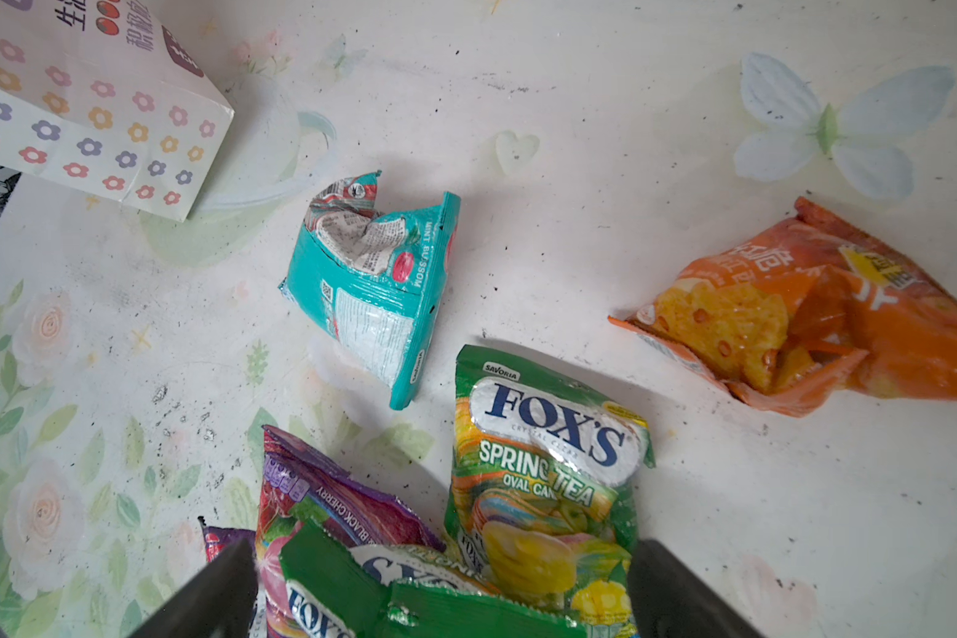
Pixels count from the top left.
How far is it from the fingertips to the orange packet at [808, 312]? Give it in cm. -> 18.0 centimeters
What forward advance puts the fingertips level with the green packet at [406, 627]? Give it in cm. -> 3.5 centimeters
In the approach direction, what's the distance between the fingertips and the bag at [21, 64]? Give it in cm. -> 26.7 centimeters
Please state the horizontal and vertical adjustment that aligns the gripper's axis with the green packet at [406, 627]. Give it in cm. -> left by 1.3 centimeters, down by 8.5 centimeters
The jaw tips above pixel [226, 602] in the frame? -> yes
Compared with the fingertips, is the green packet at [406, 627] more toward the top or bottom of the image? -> bottom
